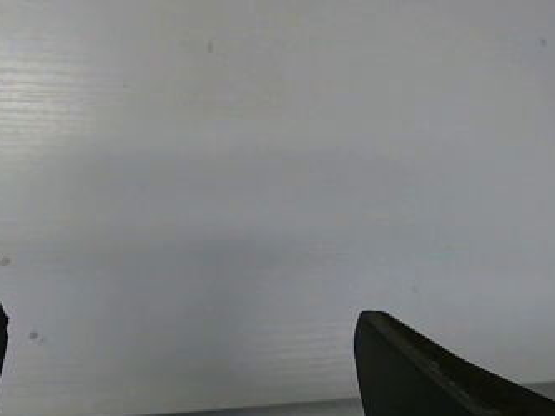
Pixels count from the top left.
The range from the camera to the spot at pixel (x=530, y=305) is 39.0cm.
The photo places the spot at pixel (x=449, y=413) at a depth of 9.4cm.
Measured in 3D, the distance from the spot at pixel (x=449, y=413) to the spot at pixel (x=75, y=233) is 24.3cm.
